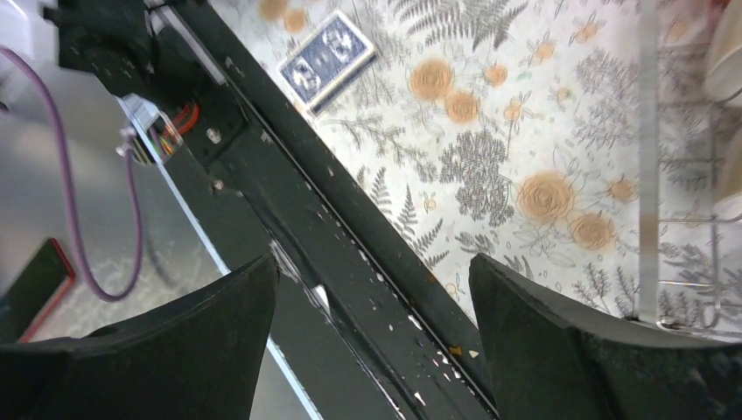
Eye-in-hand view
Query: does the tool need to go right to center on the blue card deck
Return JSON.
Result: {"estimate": false}
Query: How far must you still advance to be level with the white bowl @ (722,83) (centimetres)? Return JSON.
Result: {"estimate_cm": 11.3}
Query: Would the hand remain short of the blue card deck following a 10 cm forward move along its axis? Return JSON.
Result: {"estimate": true}
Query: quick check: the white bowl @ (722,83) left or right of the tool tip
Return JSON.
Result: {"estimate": "right"}
